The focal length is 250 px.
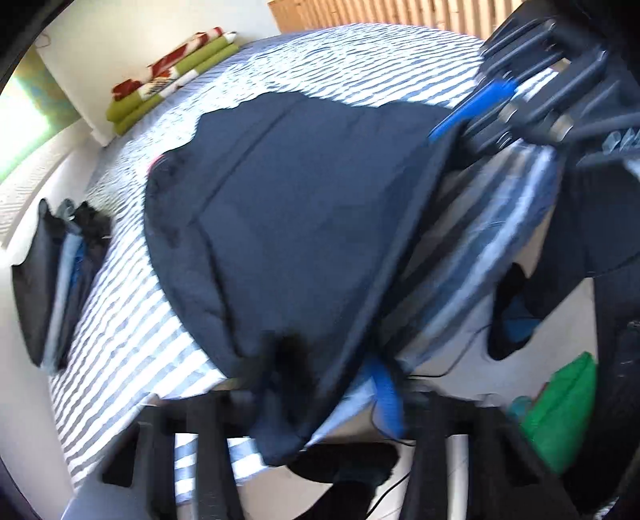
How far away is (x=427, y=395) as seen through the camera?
0.073 metres

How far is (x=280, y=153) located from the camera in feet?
0.671

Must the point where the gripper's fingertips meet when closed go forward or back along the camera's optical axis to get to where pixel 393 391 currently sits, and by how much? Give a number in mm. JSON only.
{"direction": "back", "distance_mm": 49}

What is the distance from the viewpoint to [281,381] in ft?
0.403

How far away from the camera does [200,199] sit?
0.738 ft

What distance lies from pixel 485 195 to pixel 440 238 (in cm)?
5.3

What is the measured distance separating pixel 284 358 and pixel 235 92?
56.0 centimetres

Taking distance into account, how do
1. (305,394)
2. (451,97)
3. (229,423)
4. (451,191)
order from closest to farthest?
(229,423) < (305,394) < (451,191) < (451,97)

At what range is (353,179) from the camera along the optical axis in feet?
0.557

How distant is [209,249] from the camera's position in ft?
0.623

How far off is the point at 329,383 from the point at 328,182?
0.139 metres

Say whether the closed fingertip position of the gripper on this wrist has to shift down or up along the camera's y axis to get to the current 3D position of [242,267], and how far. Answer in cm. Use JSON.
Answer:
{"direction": "up", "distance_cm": 3.8}

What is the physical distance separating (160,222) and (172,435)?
0.818 feet

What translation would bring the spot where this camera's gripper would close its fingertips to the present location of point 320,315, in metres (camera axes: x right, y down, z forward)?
(0.000, -0.010, 0.008)

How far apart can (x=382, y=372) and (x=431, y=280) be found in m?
0.068

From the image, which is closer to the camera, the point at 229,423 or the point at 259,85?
the point at 229,423

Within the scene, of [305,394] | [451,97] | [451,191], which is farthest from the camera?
[451,97]

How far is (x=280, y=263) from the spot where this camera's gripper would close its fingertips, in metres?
0.060

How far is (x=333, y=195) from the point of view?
0.172 meters

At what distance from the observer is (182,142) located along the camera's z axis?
0.371m

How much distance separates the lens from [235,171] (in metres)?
0.219

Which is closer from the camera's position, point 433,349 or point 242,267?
point 433,349

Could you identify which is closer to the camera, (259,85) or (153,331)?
(153,331)

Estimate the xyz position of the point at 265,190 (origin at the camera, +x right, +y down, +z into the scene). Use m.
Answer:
(-0.046, -0.067, 0.194)

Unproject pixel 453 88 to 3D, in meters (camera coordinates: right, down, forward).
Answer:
(0.185, -0.255, 0.234)

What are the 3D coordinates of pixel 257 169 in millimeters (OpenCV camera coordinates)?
(-59, -94, 208)

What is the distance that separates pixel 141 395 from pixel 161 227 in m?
0.179
